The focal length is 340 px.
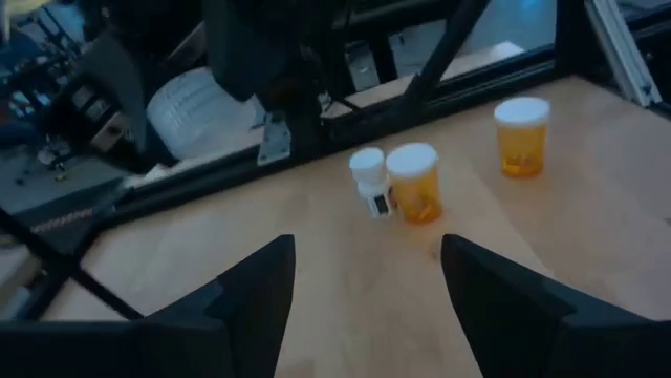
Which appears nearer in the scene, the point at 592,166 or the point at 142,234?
the point at 592,166

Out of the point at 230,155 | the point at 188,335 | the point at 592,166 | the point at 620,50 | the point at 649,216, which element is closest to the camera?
the point at 188,335

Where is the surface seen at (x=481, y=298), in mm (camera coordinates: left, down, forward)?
(-35, 26, 82)

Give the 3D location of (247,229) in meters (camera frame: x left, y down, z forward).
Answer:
(0.110, 0.045, 0.414)

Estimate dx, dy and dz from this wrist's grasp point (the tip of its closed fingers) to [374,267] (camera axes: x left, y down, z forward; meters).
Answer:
(-0.023, 0.049, 0.198)

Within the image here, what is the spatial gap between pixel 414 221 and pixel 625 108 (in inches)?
10.42

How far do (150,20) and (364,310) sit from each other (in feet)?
0.789

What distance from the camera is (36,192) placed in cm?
329.0

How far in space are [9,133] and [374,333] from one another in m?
4.952

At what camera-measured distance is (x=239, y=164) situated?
1.699ft

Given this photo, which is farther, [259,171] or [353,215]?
[259,171]

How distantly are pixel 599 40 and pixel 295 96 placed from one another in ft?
1.208

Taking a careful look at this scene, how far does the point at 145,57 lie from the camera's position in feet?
0.521

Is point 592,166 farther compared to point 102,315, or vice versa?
point 102,315

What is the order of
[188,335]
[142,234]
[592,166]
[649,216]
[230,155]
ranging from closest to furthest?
[188,335], [649,216], [592,166], [142,234], [230,155]

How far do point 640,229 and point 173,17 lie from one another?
1.114 ft

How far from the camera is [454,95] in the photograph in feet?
1.519

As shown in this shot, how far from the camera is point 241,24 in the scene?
0.401ft

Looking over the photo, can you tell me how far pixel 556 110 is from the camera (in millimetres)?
398

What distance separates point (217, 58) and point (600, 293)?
27.2cm

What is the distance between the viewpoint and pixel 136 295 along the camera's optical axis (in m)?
0.384

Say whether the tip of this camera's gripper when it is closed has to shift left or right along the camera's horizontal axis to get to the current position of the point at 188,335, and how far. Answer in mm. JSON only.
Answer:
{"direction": "left", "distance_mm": 31}

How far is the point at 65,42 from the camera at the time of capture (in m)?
3.625

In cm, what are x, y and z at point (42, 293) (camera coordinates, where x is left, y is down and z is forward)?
(37.9, 13.0, 43.1)

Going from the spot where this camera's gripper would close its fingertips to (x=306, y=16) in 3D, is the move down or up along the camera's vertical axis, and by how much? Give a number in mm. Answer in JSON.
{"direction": "up", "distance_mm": 100}

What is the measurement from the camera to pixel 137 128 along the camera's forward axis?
125mm

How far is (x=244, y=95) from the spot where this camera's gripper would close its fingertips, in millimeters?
65
